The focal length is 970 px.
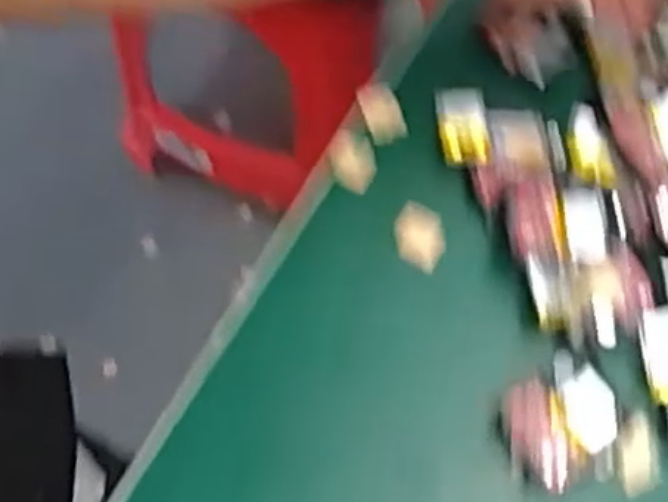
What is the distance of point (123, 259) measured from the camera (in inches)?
47.87

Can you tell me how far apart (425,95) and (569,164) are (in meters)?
0.069

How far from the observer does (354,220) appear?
395 mm

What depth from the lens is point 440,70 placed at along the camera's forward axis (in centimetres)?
41.7

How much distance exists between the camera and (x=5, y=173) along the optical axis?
1.223 m

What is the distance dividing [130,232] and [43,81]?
0.213 m

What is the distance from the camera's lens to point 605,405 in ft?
1.141

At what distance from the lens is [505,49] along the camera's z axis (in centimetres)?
41.6

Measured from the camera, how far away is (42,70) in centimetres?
122.2

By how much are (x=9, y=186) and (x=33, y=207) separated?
3.8cm

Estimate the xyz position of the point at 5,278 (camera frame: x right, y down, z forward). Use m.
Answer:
(-0.391, 0.032, 1.206)

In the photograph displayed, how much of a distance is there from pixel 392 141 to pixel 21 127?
917mm

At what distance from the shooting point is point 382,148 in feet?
1.345

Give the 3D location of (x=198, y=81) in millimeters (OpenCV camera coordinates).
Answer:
(-170, -217, 1257)

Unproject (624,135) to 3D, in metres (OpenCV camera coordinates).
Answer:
(0.119, -0.047, 0.386)

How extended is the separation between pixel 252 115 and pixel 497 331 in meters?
0.931

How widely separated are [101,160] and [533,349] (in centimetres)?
95.6

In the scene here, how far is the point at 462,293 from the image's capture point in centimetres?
37.8
